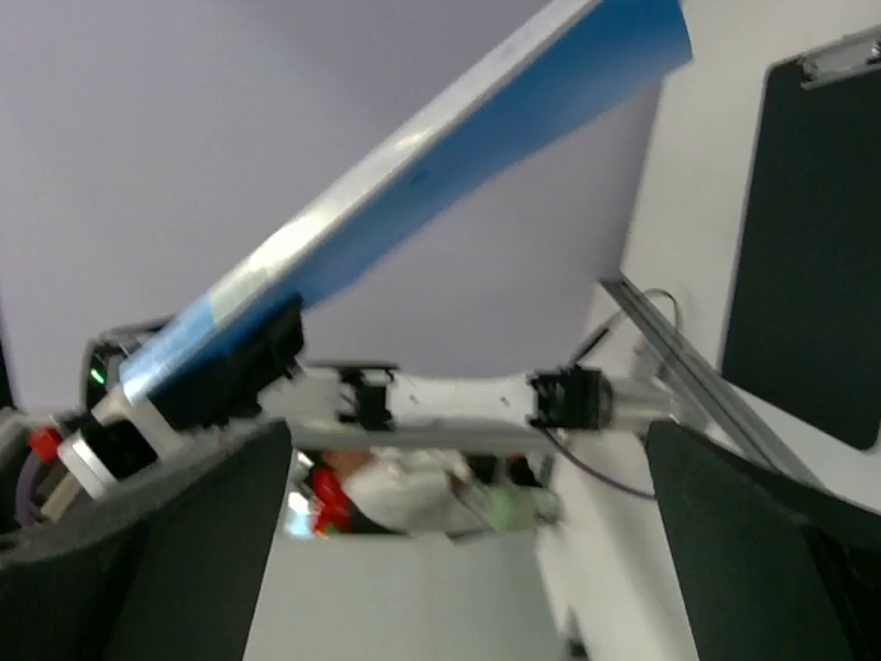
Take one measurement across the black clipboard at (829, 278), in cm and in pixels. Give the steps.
True size ≈ 30.5 cm
Opposite edges: (807, 422), (870, 30)
Apparent size = √((870 - 807)² + (422 - 30)²) = 397 px
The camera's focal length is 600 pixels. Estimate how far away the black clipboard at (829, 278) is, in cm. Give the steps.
Depth = focal length · true size / apparent size = 600 · 30.5 / 397 = 46.1 cm
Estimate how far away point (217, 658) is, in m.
0.10
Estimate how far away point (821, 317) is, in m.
0.48
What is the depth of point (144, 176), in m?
0.81
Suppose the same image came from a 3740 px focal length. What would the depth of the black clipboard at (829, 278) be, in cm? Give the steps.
Depth = focal length · true size / apparent size = 3740 · 30.5 / 397 = 287.3 cm
